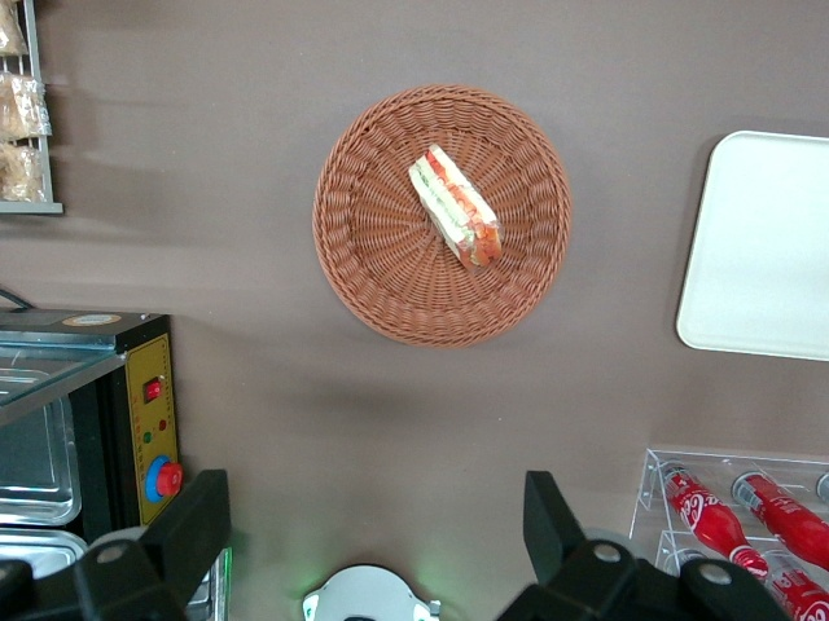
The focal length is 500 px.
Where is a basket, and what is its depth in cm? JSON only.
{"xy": [390, 265], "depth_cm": 62.7}
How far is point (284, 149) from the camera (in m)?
0.610
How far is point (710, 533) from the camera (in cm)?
55.8
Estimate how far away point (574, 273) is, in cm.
63.2
